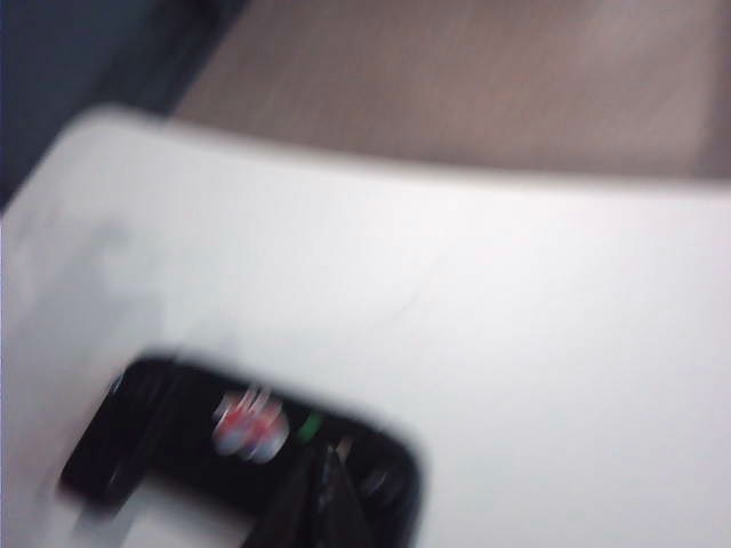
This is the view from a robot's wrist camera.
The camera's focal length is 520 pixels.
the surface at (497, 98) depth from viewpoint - 1402 millimetres.
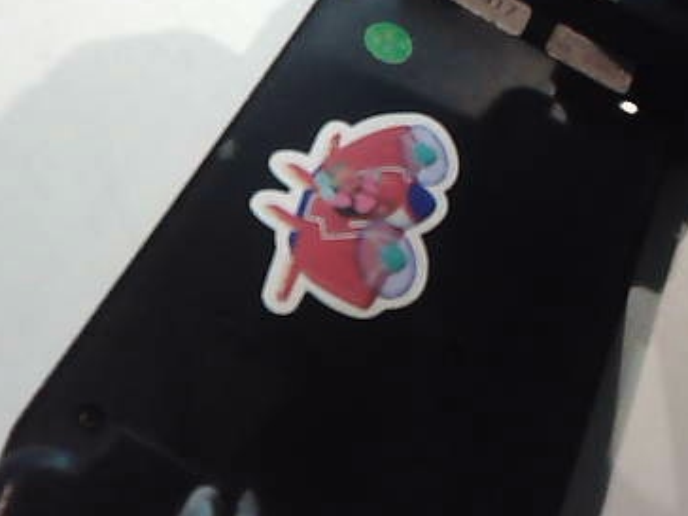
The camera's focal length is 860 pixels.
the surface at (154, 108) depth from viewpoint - 178 millimetres.
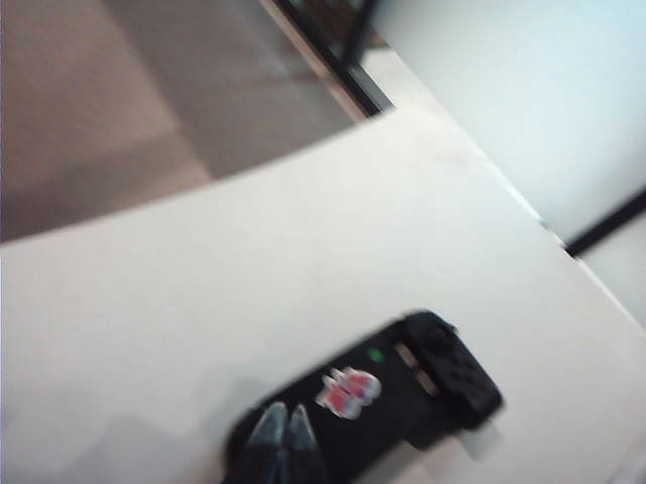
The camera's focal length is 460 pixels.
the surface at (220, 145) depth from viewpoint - 1520 millimetres.
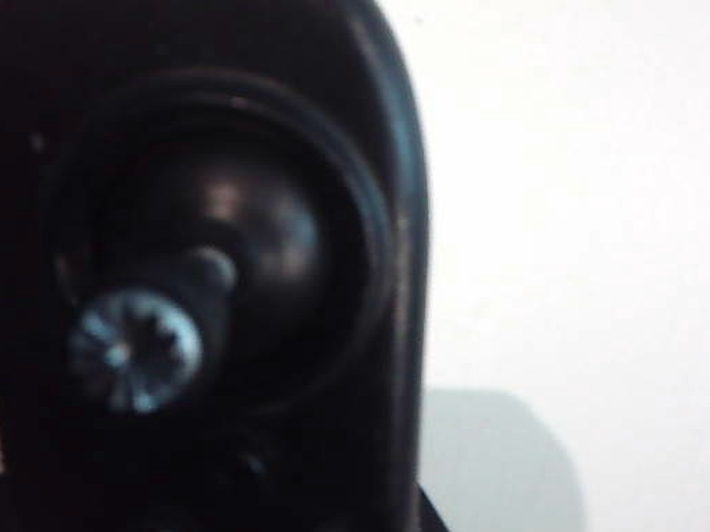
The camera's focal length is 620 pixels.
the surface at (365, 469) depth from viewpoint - 63 millimetres.
